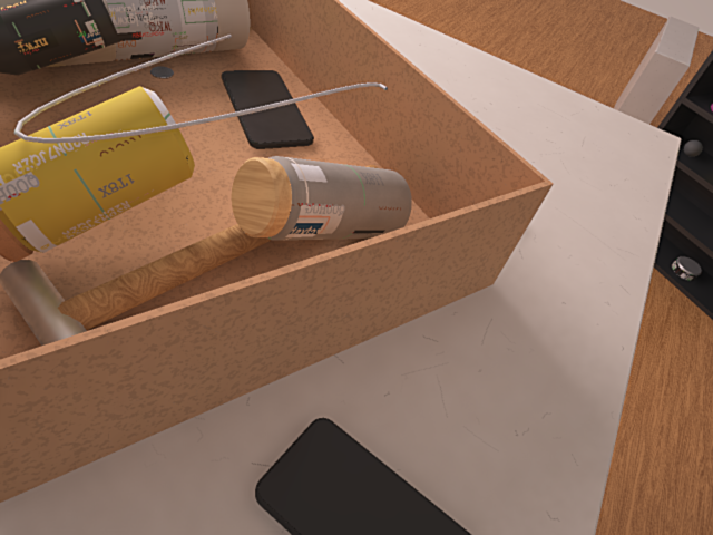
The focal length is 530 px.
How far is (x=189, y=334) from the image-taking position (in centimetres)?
27.9

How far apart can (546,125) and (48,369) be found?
664 mm

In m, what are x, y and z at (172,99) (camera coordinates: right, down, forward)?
(-0.203, -0.184, 0.577)

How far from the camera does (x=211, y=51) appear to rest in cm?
66.3

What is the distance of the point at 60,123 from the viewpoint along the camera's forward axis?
35.9 centimetres

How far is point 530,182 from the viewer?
411 millimetres

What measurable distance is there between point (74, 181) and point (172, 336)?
5.90 inches

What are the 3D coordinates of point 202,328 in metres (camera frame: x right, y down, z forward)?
(-0.083, 0.032, 0.281)

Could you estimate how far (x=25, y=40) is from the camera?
0.469 meters

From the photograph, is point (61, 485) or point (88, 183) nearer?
point (61, 485)

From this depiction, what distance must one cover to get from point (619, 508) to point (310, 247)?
1.133 m

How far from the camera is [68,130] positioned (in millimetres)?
351

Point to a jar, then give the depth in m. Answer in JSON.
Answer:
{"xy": [318, 200], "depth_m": 0.382}

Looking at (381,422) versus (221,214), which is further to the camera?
(221,214)

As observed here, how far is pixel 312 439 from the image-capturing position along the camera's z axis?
34.4cm

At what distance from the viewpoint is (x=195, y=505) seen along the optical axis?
31.2 cm

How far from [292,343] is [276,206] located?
94 millimetres

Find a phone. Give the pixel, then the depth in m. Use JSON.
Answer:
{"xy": [271, 122], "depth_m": 0.571}

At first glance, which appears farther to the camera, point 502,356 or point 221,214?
point 221,214
